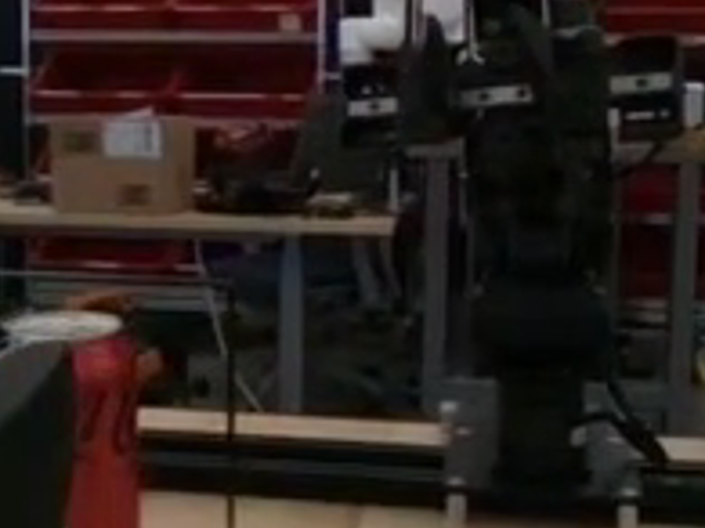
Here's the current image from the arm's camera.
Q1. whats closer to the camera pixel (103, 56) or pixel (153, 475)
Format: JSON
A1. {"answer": "pixel (153, 475)"}

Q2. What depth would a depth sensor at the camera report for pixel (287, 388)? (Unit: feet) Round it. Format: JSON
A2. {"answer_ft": 11}

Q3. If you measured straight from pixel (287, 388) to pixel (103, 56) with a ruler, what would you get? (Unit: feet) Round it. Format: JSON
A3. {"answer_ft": 4}

